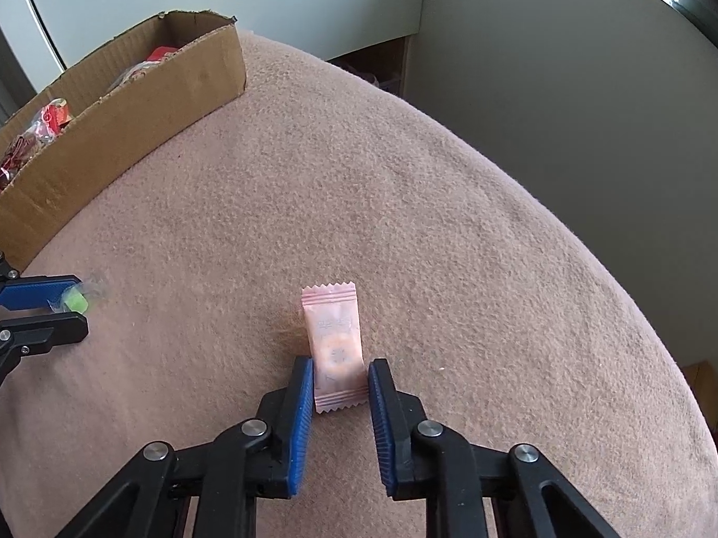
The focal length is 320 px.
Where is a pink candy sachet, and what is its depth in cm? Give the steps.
Location: (335, 347)
Edge pixels: (327, 285), (344, 408)
Size in pixels = sqrt((344 - 327)**2 + (408 - 285)**2) = 124 px
Real size ~ 4.9 cm
Depth = focal length * real size / size in pixels = 320 * 4.9 / 124 = 12.6 cm
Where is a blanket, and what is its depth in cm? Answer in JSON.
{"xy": [439, 216], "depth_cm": 15.6}
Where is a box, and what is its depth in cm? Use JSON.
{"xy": [115, 127], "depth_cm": 15.0}
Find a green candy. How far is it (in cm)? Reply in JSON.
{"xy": [75, 300], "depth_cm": 13.7}
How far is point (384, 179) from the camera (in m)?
0.167
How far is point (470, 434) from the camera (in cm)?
11.5
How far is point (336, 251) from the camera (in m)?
0.150
